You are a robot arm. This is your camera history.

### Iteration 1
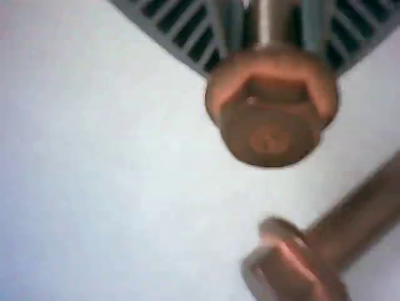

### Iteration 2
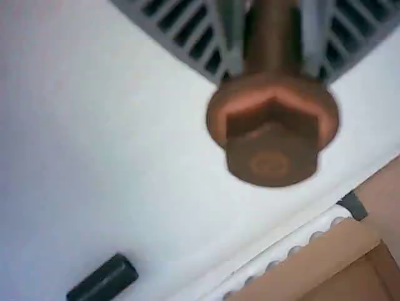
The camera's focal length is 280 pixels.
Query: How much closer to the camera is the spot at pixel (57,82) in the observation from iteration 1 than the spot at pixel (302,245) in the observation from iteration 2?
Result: 16.3 cm.
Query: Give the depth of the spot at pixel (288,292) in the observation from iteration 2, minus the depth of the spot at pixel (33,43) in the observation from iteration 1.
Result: 16.3 cm.
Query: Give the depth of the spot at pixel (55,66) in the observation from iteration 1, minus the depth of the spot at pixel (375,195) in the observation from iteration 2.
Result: -16.3 cm.
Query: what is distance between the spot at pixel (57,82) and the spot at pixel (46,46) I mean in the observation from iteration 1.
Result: 1.8 cm.
